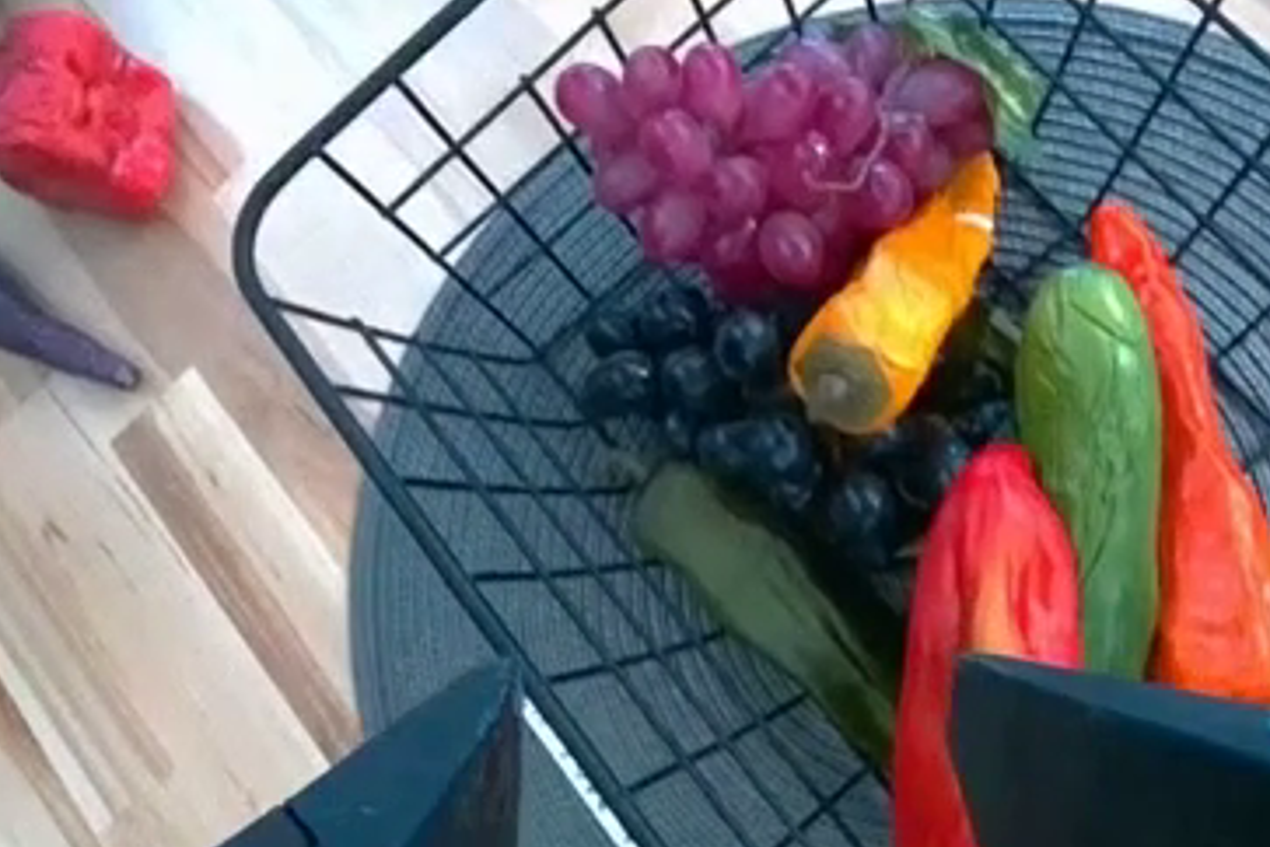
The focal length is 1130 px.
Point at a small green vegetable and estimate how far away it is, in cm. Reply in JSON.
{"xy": [1086, 386], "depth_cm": 28.0}
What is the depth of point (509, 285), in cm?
39.3
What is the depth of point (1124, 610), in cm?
27.9
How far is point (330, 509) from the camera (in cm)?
39.8
